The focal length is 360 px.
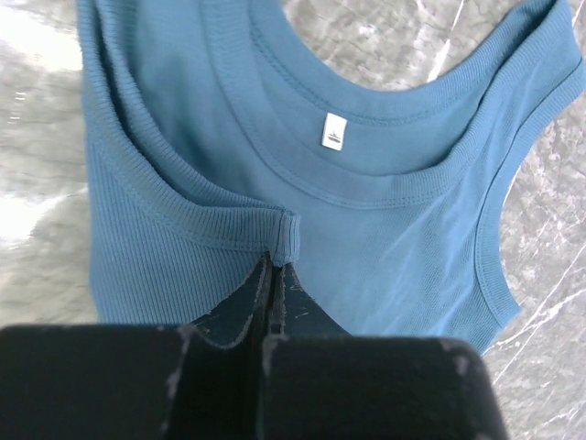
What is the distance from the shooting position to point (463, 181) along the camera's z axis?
0.730ft

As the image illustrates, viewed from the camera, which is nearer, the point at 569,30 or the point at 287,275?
the point at 287,275

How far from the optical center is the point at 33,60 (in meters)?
0.12

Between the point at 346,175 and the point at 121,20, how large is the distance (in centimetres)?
12.2

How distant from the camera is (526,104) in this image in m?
0.23

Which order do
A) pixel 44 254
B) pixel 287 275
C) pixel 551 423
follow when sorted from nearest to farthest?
pixel 287 275 < pixel 44 254 < pixel 551 423

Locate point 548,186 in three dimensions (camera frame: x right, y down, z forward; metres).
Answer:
(0.201, -0.028, 0.277)

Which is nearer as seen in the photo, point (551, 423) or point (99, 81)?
point (99, 81)

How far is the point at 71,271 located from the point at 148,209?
4.5cm

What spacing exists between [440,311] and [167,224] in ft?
0.66

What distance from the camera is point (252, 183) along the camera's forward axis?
0.547 feet

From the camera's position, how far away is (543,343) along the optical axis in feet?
1.16

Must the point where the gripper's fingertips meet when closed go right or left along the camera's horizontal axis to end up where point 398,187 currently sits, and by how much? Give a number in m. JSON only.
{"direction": "right", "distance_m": 0.068}

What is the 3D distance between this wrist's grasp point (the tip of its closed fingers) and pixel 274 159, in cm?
5.1

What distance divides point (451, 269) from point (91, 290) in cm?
21.4

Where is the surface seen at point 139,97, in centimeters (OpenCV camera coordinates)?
(-5.7, -4.7, 13.4)

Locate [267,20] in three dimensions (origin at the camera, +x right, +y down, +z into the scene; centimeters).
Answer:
(-1.0, -8.5, 15.1)

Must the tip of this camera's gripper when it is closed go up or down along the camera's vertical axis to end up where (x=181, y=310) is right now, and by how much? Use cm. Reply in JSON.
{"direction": "down", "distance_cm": 2.0}

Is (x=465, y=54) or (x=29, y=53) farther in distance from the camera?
(x=465, y=54)

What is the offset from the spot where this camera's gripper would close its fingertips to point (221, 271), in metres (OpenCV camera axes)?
(-0.024, 0.003, 0.004)

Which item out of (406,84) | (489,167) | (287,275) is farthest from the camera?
(489,167)

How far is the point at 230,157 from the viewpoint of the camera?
0.519 ft

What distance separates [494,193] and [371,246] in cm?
10.3

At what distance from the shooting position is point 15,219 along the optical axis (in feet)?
0.44

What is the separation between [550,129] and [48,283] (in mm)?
322

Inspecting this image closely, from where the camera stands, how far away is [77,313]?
0.511ft

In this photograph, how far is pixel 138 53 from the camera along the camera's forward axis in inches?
5.22
